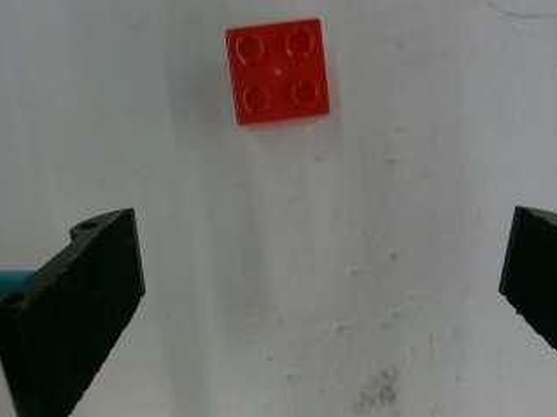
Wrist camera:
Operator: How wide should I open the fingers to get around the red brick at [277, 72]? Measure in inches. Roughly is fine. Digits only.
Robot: 1
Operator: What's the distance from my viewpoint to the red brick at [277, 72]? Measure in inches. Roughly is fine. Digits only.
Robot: 5
